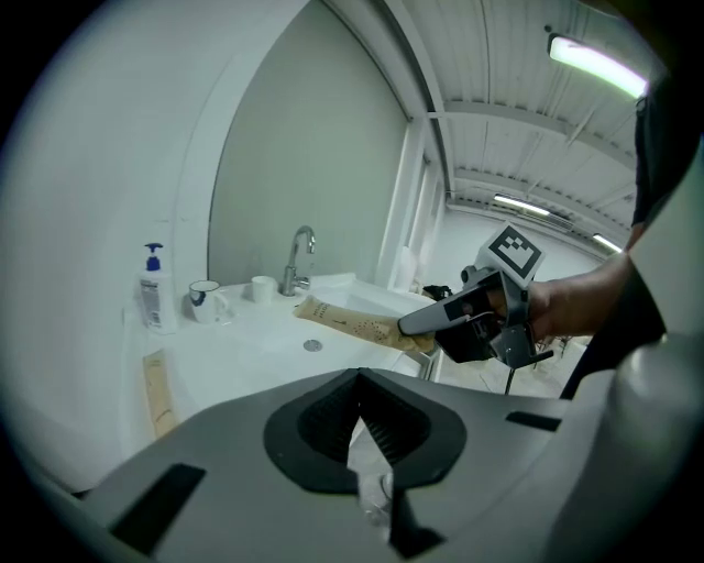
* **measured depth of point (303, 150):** 65 cm
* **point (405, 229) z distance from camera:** 172 cm
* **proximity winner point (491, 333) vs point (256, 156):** point (491, 333)
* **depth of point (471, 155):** 208 cm
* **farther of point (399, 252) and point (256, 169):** point (399, 252)
